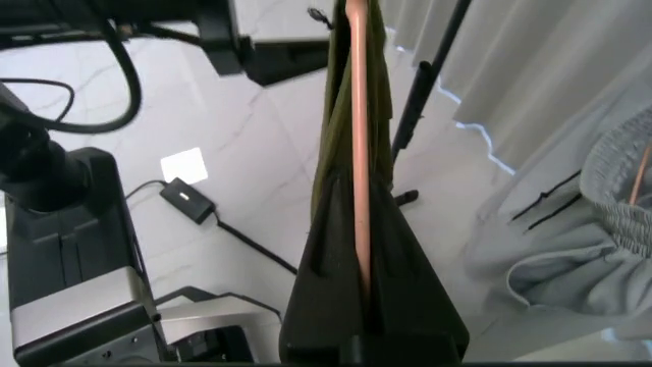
Tell me if the surface at x=88, y=117 is beyond 0.8m from the camera. Yes or no?
Answer:
Yes.
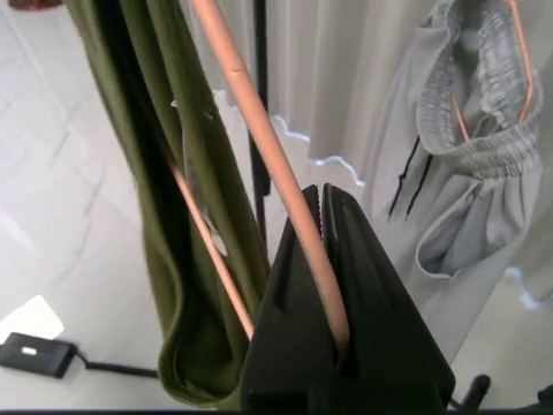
Tell me if the surface at x=530, y=341 is beyond 3m from the camera. Yes or no?
Answer:
No.
